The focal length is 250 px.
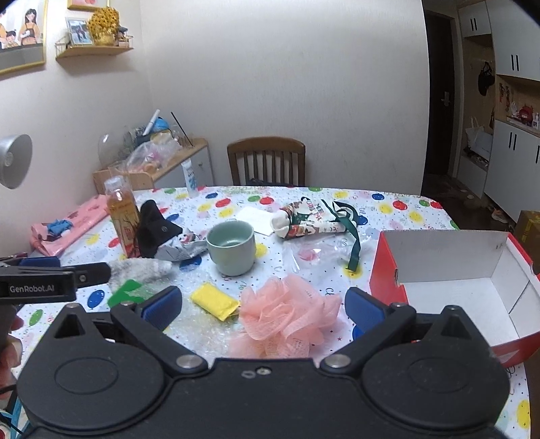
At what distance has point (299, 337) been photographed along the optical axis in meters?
0.266

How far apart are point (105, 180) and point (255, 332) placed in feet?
3.337

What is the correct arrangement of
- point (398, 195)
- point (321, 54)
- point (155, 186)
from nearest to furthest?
point (398, 195), point (155, 186), point (321, 54)

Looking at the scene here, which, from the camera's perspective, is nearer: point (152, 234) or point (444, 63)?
point (152, 234)

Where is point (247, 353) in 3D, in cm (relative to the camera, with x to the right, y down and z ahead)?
(-2.2, 15.9, 29.8)

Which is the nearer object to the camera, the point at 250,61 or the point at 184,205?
the point at 184,205

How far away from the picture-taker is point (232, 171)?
4.785 ft

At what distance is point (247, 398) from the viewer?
4.5cm

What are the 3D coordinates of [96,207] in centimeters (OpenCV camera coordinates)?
(-62.8, -8.5, 78.7)

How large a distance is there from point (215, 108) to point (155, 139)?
0.430 m

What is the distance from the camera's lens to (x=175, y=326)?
0.363 metres

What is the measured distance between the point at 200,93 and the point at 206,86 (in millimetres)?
54

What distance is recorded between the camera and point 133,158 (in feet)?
3.196

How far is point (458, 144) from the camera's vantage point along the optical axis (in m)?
2.247

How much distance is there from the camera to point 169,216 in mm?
696

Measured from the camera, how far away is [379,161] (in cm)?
129.6

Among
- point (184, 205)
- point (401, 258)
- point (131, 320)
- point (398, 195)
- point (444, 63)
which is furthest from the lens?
point (444, 63)

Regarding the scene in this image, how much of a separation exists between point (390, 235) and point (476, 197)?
269.8 cm

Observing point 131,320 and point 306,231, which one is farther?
point 306,231

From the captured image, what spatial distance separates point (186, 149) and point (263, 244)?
100.5 centimetres

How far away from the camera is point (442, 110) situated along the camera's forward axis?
7.252ft

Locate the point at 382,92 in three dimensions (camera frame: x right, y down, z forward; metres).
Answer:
(0.628, -0.735, 1.084)

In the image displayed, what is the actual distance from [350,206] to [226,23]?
121.9 cm
